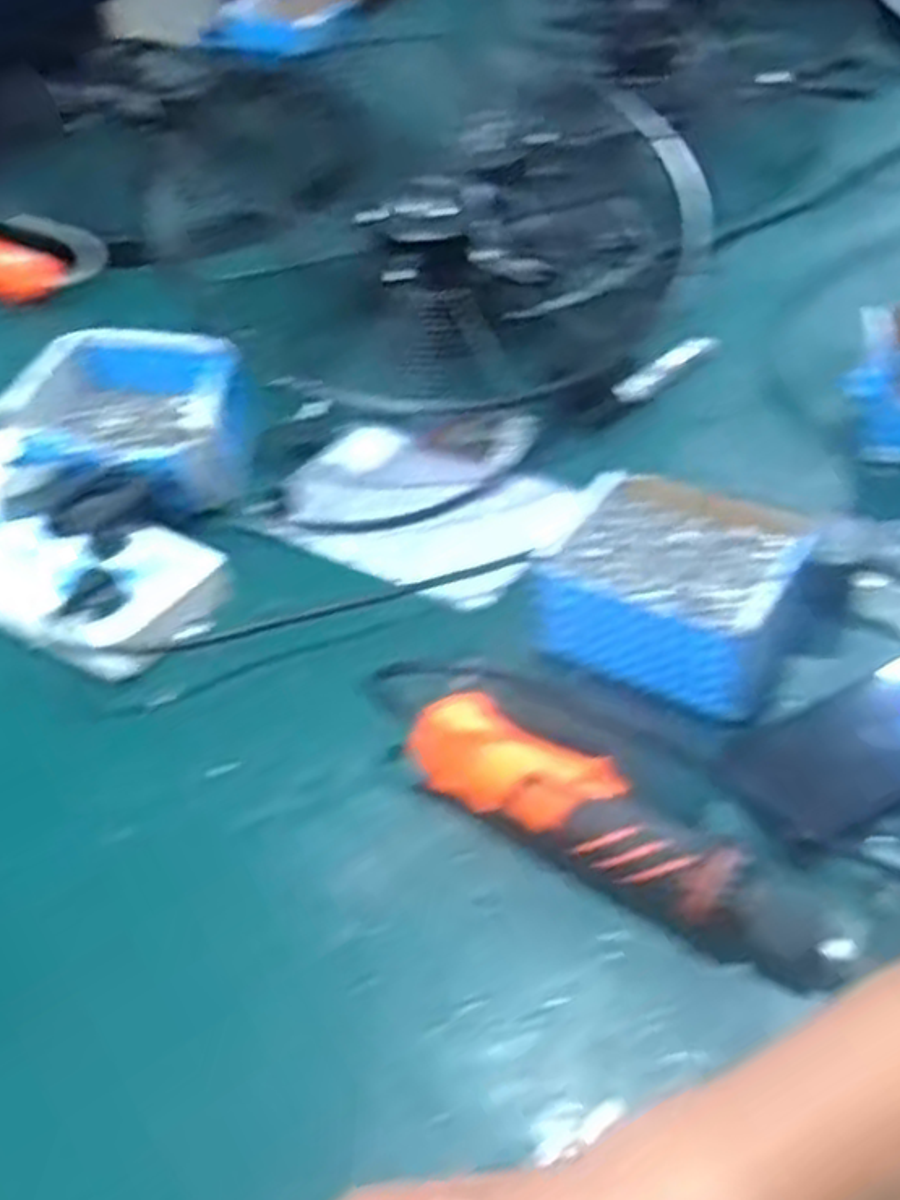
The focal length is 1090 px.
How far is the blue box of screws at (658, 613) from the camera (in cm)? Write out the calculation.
Edges: (540, 558), (788, 654)
Physical span parallel to the image plane ≈ 16.1 cm
Span in the image = √((788 − 540)² + (654 − 558)²) = 266 px
Depth = focal length × physical span ÷ span in the image = 1090 × 16.1 ÷ 266 = 66.0 cm
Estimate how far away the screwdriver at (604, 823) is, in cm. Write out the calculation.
Edges: (414, 715), (853, 976)
Physical span parallel to the image plane ≈ 25.4 cm
Span in the image = √((853 − 414)² + (976 − 715)²) = 511 px
Depth = focal length × physical span ÷ span in the image = 1090 × 25.4 ÷ 511 = 54.2 cm
